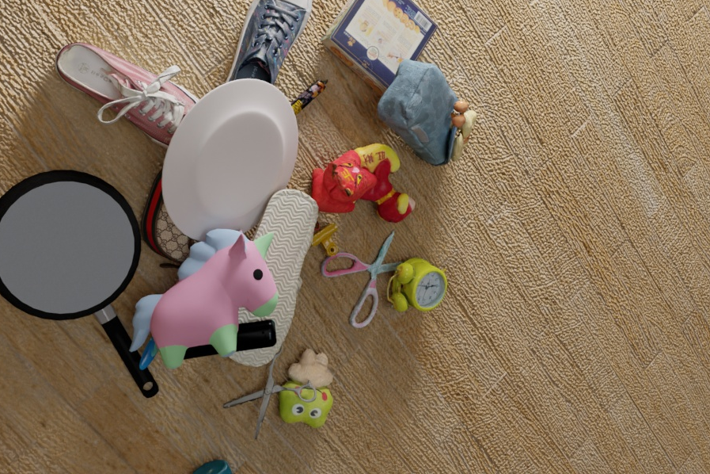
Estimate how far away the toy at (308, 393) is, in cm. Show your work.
Opposite edges: (309, 348), (309, 426)
True size across the line of sight: about 12.2 cm
Apparent size = 426 - 348 = 78 px
Focal length: about 730 px
Depth = focal length * true size / apparent size = 730 * 12.2 / 78 = 114.2 cm
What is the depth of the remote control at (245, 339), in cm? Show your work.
Opposite edges: (186, 350), (276, 337)
True size across the line of sight: about 13.1 cm
Apparent size = sqrt((276 - 186)^2 + (350 - 337)^2) = 91 px
Depth = focal length * true size / apparent size = 730 * 13.1 / 91 = 105.1 cm
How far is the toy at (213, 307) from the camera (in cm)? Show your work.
Opposite edges: (272, 233), (142, 368)
True size across the line of sight: about 25.8 cm
Apparent size = sqrt((272 - 142)^2 + (368 - 233)^2) = 187 px
Depth = focal length * true size / apparent size = 730 * 25.8 / 187 = 100.7 cm
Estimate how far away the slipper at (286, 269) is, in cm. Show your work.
Opposite edges: (295, 189), (251, 366)
True size across the line of sight: about 27.5 cm
Apparent size = sqrt((295 - 251)^2 + (366 - 189)^2) = 182 px
Depth = focal length * true size / apparent size = 730 * 27.5 / 182 = 110.3 cm
